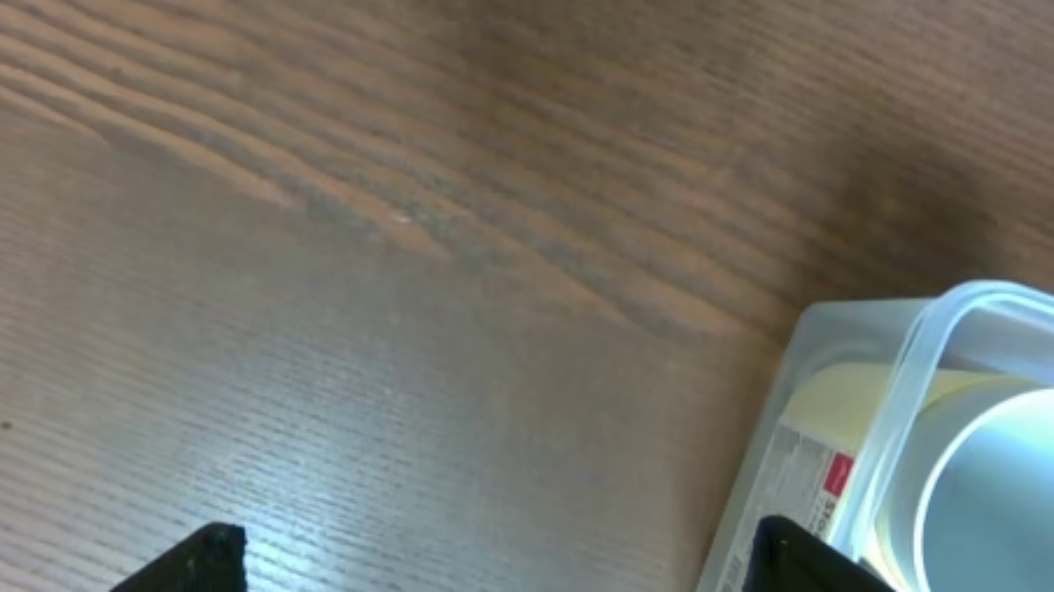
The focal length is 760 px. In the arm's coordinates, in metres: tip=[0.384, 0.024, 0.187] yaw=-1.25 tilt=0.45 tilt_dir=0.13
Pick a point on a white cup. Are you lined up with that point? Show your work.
White cup: at (1038, 525)
Spot straight below the gripper: (430, 371)
Gap right in the image ≈ 0.186 m
Gap up in the image ≈ -0.039 m
Image right, in the arm's axes = (cos(yaw), sin(yaw)) = (cos(-1.25), sin(-1.25)) = (0.315, -0.949)
Image up, in the arm's axes = (-sin(yaw), cos(yaw)) = (0.949, 0.315)
Move = gap right * image right + gap up * image up = 0.186 * (0.315, -0.949) + (-0.039) * (0.949, 0.315) = (0.022, -0.189) m
New position = tip + move = (0.384, 0.024) + (0.022, -0.189) = (0.406, -0.165) m
Distance to move = sqrt(0.022^2 + (-0.189)^2) = 0.190 m
Lined up (within 0.02 m)? 0.190 >= 0.02, so no
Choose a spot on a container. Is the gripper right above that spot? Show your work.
Container: at (992, 329)
Spot straight below the gripper: (430, 371)
Gap right in the image ≈ 0.158 m
Gap up in the image ≈ 0.022 m
Image right, in the arm's axes = (cos(yaw), sin(yaw)) = (cos(-1.25), sin(-1.25)) = (0.315, -0.949)
Image up, in the arm's axes = (-sin(yaw), cos(yaw)) = (0.949, 0.315)
Move = gap right * image right + gap up * image up = 0.158 * (0.315, -0.949) + 0.022 * (0.949, 0.315) = (0.071, -0.143) m
New position = tip + move = (0.384, 0.024) + (0.071, -0.143) = (0.455, -0.119) m
Distance to move = sqrt(0.071^2 + (-0.143)^2) = 0.160 m
Lined up (within 0.02 m)? 0.160 >= 0.02, so no
